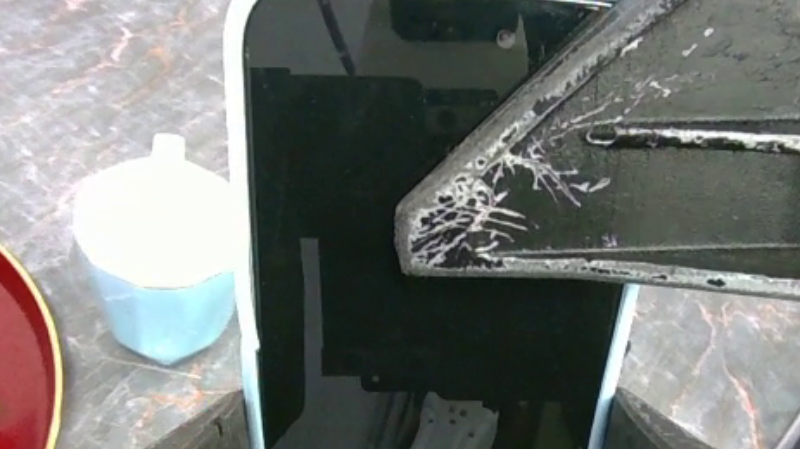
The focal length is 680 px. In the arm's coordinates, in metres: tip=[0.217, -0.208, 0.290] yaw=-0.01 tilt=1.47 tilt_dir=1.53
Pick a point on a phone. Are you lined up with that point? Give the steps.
Phone: at (419, 406)
Going straight down, the gripper lands at: (430, 402)
Gap right in the picture ≈ -0.006 m
Gap up in the picture ≈ -0.007 m
Picture right, in the arm's axes = (cos(yaw), sin(yaw)) = (cos(-0.01), sin(-0.01)) = (1.000, -0.010)
Picture up, in the arm's axes = (-sin(yaw), cos(yaw)) = (0.010, 1.000)
Move = gap right × picture right + gap up × picture up = -0.006 × (1.000, -0.010) + (-0.007) × (0.010, 1.000) = (-0.006, -0.007) m
Goal = tip + move = (0.217, -0.208) + (-0.006, -0.007) = (0.211, -0.215) m
Distance to move = √((-0.006)² + (-0.007)²) = 0.009 m
Lined up (within 0.02 m)? 0.009 < 0.02, so yes
